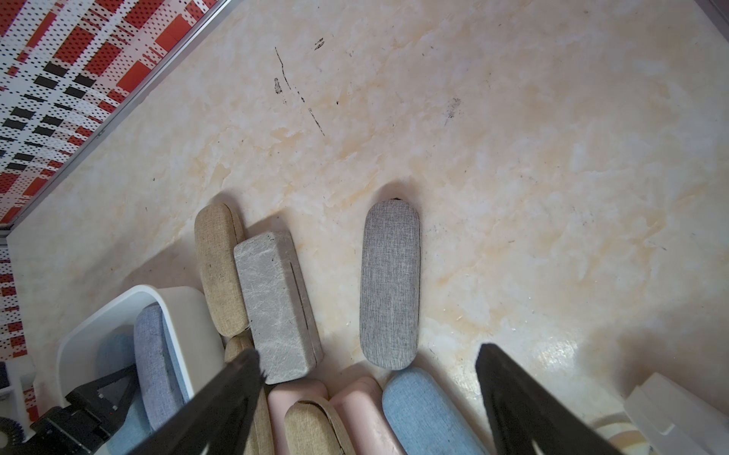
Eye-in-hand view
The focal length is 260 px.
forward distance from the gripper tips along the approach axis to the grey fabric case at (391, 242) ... 163 mm
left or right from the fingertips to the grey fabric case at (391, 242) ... right
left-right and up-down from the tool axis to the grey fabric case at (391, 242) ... right 23 mm / down 44 mm
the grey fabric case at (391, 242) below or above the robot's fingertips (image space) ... above
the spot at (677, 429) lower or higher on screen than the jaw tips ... lower
